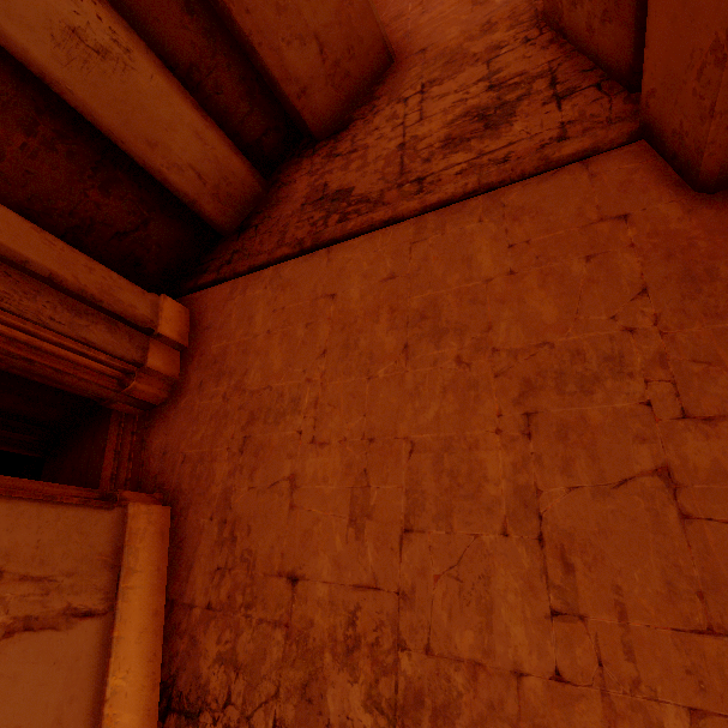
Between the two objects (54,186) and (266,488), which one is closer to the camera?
(266,488)

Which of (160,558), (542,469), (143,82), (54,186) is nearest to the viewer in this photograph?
(542,469)

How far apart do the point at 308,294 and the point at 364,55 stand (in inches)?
161

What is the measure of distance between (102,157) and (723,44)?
652 cm

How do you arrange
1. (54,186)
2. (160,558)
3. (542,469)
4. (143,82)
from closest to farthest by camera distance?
(542,469) < (160,558) < (143,82) < (54,186)

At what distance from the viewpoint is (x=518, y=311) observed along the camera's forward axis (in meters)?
3.28

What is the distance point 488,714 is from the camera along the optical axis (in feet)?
7.61

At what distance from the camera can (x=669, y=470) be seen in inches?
92.5

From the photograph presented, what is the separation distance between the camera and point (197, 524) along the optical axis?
4.09 m

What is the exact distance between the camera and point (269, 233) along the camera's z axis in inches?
229

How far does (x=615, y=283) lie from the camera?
2967 millimetres

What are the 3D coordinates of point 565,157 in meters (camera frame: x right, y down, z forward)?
(1.96, -2.01, 3.66)

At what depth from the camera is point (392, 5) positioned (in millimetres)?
7065

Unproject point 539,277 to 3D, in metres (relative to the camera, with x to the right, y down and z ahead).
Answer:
(1.53, -0.76, 3.31)

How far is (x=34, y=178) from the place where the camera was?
16.4 ft

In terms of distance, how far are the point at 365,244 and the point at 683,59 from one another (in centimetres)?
307

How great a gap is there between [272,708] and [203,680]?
777mm

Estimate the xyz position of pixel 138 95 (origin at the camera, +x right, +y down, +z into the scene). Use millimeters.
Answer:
(-2841, -3397, 4823)

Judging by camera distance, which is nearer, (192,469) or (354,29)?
(192,469)

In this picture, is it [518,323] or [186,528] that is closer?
[518,323]

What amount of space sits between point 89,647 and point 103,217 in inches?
208

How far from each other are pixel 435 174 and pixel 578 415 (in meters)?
3.26

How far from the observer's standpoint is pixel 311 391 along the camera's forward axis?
4076mm
